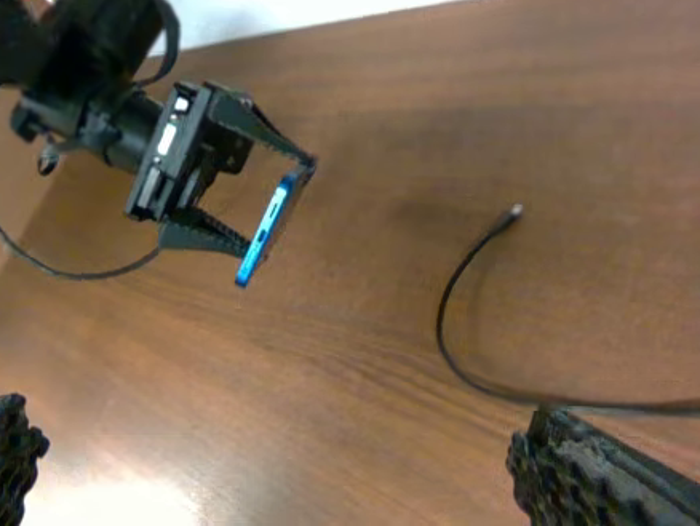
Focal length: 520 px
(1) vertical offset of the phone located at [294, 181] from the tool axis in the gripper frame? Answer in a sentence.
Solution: The up/down move of the end effector in its own frame that lines it up with the phone located at [294, 181] is 4.3 centimeters down.
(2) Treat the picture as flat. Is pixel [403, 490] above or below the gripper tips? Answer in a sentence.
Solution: Pixel [403, 490] appears below the gripper tips in the picture.
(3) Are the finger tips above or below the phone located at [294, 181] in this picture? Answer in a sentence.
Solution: The finger tips appear below the phone located at [294, 181] in the picture.
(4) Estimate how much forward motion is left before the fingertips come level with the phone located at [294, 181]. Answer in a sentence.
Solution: The gripper's remaining advance to be level with the phone located at [294, 181] is 27.0 centimeters.
